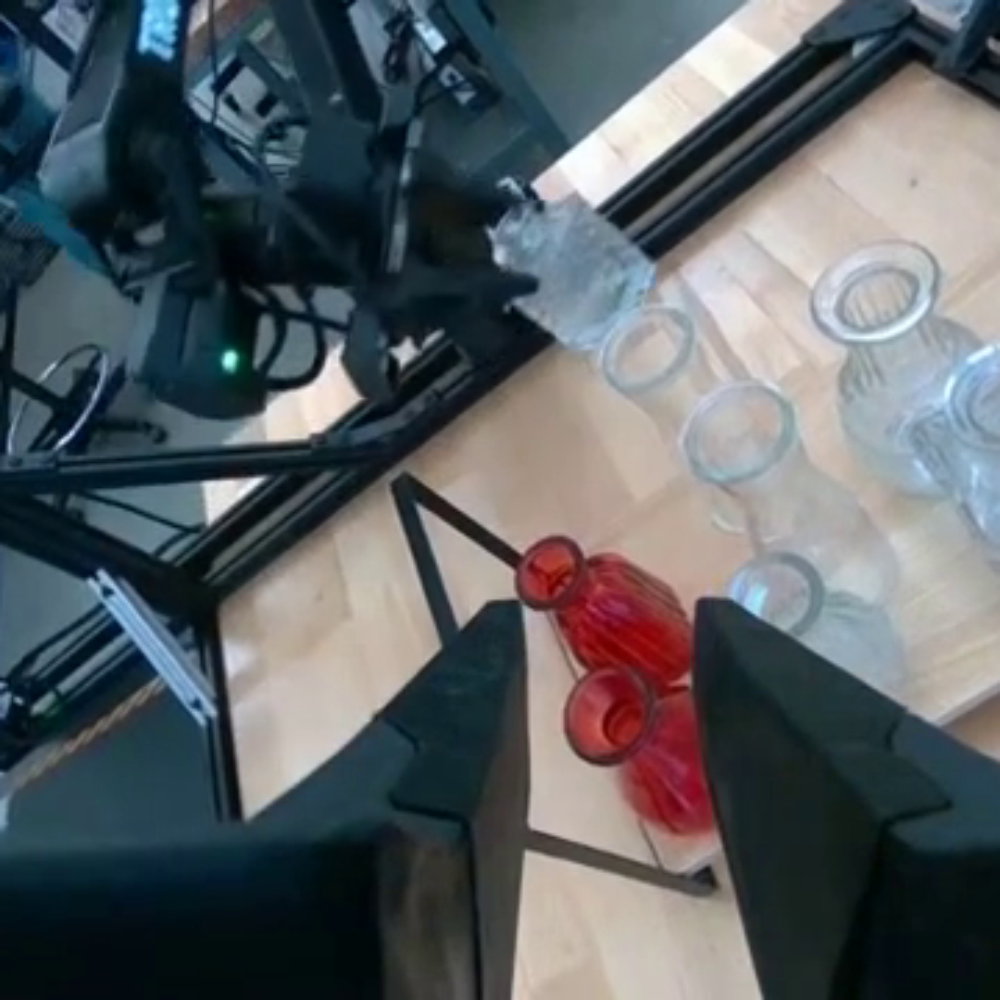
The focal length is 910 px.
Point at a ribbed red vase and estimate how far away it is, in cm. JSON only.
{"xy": [612, 606], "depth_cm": 43.2}
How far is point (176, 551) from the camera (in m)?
0.829
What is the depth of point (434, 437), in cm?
74.3
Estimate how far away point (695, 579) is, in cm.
49.9
